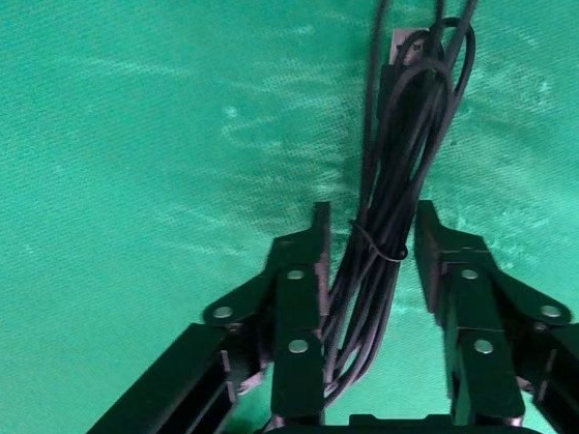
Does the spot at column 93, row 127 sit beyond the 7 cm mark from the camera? Yes.
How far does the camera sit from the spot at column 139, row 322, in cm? Looks like 18.5 cm.
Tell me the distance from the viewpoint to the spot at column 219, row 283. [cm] The camera is 17.9 cm from the spot at column 219, row 283.
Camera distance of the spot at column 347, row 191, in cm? I'd estimate 16.6 cm.
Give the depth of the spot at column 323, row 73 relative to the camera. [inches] Close to 6.0 in.
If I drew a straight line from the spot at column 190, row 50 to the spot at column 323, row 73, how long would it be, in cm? Around 4.4 cm, point to point.
